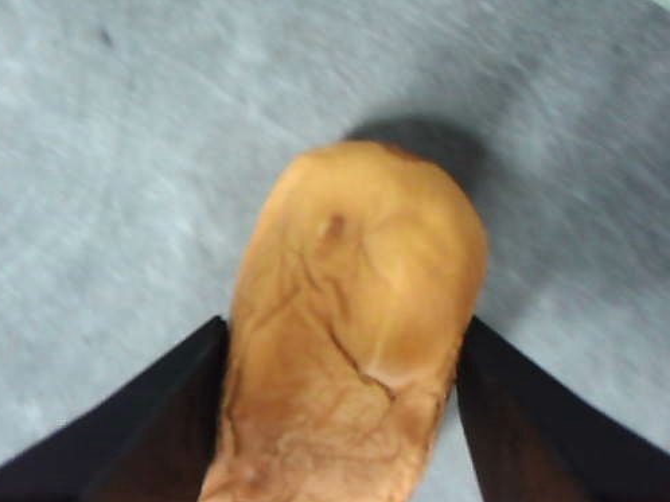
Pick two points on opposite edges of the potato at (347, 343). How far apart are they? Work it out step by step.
Physical span ≈ 4.1 cm
Opposite edges: (230, 313), (455, 372)
Span in pixels = sqrt((455 - 230)^2 + (372 - 313)^2) = 233 px
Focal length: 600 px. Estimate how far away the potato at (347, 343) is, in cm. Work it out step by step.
Depth = focal length * physical span / span in pixels = 600 * 4.1 / 233 = 10.6 cm
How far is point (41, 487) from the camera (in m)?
0.068
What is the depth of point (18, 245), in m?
0.169
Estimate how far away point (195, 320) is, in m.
0.161
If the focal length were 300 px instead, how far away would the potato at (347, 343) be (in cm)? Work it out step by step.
Depth = focal length * physical span / span in pixels = 300 * 4.1 / 233 = 5.3 cm
